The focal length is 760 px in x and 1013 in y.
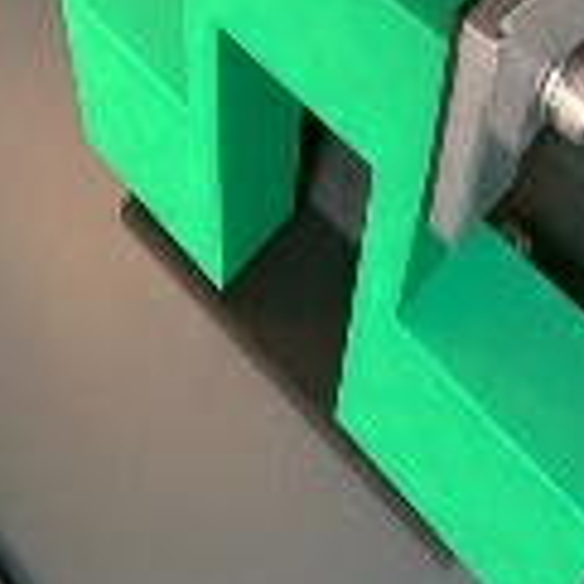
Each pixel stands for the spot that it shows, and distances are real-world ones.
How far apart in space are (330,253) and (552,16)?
0.421 feet

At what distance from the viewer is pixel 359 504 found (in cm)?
24.1

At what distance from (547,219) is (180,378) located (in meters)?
0.13

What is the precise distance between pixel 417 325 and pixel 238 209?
0.195 feet

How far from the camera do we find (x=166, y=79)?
180mm

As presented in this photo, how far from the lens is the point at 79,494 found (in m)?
0.30

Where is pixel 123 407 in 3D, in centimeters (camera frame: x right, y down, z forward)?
(-6.3, 3.2, 28.3)

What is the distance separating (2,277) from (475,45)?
0.817 feet

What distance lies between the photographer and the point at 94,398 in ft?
0.95

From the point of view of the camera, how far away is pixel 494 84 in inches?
4.10

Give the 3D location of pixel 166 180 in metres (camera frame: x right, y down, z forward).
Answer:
(-0.033, -0.022, 0.198)

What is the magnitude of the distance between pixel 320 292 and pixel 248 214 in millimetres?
31

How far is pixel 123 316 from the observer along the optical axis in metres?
0.28

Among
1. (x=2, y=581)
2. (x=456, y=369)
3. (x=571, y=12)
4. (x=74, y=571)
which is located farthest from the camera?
(x=2, y=581)

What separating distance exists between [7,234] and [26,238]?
0.44 inches

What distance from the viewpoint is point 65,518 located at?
30.3 centimetres

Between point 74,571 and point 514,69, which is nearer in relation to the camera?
point 514,69

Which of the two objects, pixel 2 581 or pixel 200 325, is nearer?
pixel 200 325

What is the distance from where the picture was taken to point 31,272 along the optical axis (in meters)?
0.30

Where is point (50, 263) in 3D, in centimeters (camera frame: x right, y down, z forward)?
(-9.4, -0.9, 29.3)

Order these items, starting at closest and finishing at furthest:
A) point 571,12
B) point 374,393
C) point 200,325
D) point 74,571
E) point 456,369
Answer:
point 571,12, point 456,369, point 374,393, point 200,325, point 74,571

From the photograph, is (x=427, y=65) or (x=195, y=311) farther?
(x=195, y=311)

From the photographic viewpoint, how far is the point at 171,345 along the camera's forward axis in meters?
0.27
